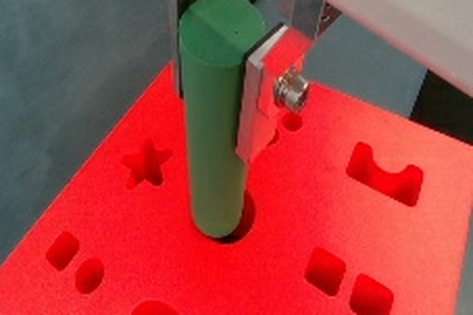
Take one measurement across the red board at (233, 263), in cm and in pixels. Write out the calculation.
Physical size ≈ 25.1 cm
Edges: (22, 243), (458, 286)
Apparent size = √((458 − 22)² + (286 − 243)²) = 438 px
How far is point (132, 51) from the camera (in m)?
0.32
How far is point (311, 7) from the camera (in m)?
0.09
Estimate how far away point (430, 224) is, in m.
0.18
